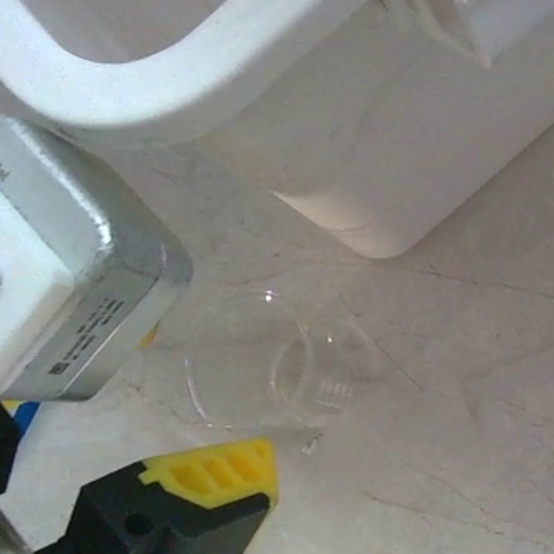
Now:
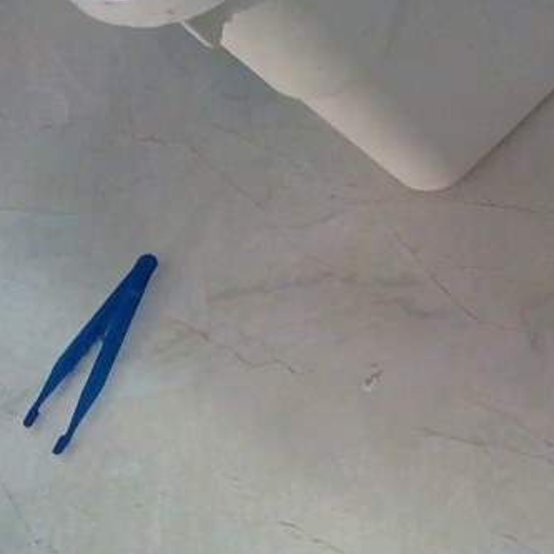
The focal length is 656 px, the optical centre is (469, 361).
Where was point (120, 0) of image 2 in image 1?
[96, 128]
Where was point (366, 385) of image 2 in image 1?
[306, 447]
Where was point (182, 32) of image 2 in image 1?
hidden
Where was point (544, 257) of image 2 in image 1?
[487, 328]
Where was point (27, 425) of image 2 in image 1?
out of view
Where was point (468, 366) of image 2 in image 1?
[409, 433]
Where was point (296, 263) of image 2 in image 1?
[238, 319]
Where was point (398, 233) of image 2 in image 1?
[343, 296]
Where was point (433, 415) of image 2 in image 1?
[373, 479]
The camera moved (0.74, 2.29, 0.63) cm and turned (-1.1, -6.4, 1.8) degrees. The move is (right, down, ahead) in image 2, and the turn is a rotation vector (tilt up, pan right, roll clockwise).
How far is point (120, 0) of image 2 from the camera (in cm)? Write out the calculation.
Match in image 1: (96, 128)
Lens distortion: small
With the camera's turn undone = (96, 128) rotated by (1.1, 6.4, -1.8) degrees = (179, 137)
Parallax in y = 137 - 0 = 137 px
Pixels from centre = 137 - 361 = -224 px
Depth = (focal length * move down - pixels from centre * move ahead) / parallax = (656 * 2.29 - (-224) * 0.63) / 137 = (1502.24 - (-141.12)) / 137 = 1643.36 / 137 = 12.0 cm
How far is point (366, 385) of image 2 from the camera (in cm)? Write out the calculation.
Match in image 1: (306, 447)
Lens distortion: small
With the camera's turn undone = (306, 447) rotated by (1.1, 6.4, -1.8) degrees = (385, 436)
Parallax in y = 436 - 385 = 51 px
Pixels from centre = 436 - 361 = 75 px
Depth = (focal length * move down - pixels from centre * move ahead) / parallax = (656 * 2.29 - 75 * 0.63) / 51 = (1502.24 - 47.25) / 51 = 1454.99 / 51 = 28.5 cm
